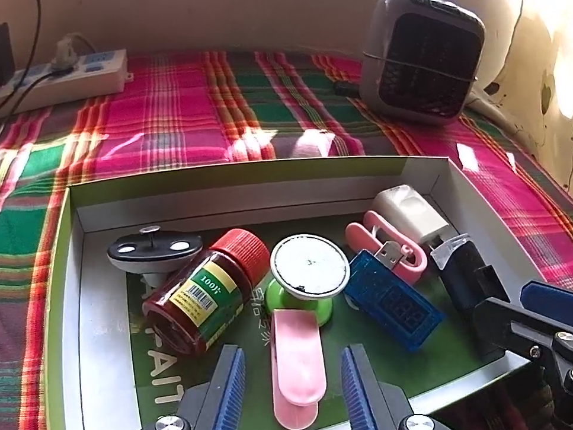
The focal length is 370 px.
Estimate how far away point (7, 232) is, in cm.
17.4
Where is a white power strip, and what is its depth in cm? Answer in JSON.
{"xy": [24, 94], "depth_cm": 24.5}
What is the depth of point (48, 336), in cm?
11.0
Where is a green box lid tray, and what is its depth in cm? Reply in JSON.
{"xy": [77, 332], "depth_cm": 14.5}
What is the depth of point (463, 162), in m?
0.31
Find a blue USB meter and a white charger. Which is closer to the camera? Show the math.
Blue USB meter: at (394, 303), depth ≈ 16.7 cm
White charger: at (409, 210), depth ≈ 20.8 cm
Depths: 16.7 < 20.8
Answer: blue USB meter
